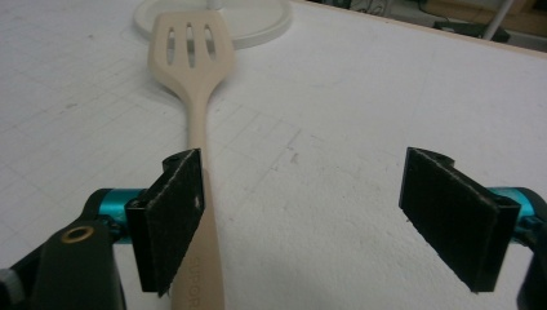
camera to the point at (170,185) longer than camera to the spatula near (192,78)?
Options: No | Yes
No
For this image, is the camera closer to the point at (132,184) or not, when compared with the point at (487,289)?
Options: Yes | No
No
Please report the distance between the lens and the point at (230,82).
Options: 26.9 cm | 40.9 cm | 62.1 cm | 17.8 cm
26.9 cm
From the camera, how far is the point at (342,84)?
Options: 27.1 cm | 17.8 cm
27.1 cm
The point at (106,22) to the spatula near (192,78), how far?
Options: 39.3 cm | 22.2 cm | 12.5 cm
22.2 cm
